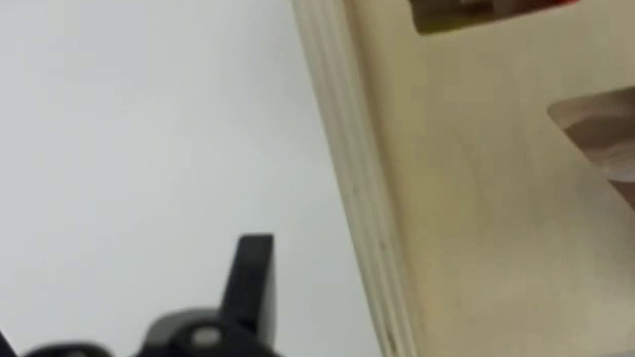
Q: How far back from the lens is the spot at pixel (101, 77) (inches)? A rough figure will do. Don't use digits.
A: Eleven inches.
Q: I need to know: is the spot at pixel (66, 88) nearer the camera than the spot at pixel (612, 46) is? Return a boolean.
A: False
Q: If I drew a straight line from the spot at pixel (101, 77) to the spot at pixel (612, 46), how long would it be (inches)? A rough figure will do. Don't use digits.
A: Eight inches.
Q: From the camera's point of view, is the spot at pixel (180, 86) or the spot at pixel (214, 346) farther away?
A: The spot at pixel (180, 86).
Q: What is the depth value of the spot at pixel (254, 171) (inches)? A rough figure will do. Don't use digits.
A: Eleven inches.
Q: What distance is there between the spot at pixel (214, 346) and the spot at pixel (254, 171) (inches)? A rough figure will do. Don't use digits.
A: Seven inches.
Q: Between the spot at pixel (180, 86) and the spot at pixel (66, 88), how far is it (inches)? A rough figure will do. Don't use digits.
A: Two inches.
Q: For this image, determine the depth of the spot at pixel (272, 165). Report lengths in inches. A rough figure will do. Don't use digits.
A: Eleven inches.
